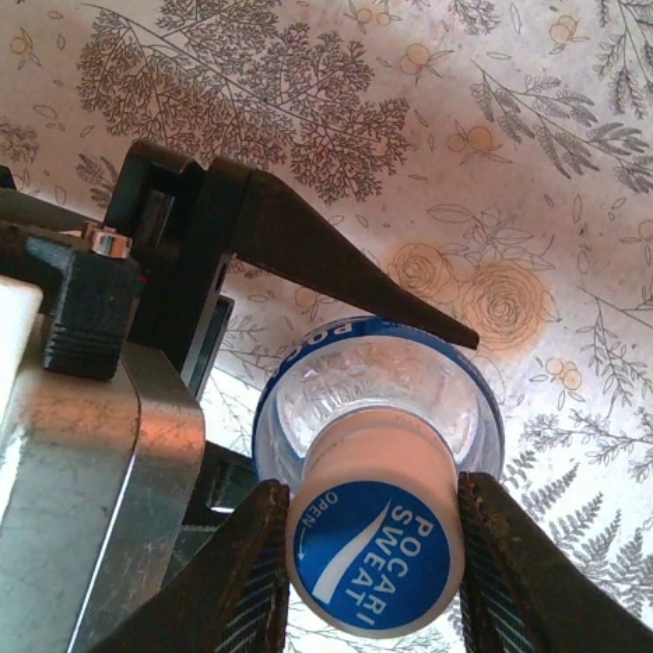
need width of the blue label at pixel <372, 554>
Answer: 2.5 centimeters
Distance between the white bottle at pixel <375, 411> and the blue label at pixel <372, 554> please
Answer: 3.1 centimeters
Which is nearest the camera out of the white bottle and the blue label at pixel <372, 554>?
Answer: the blue label
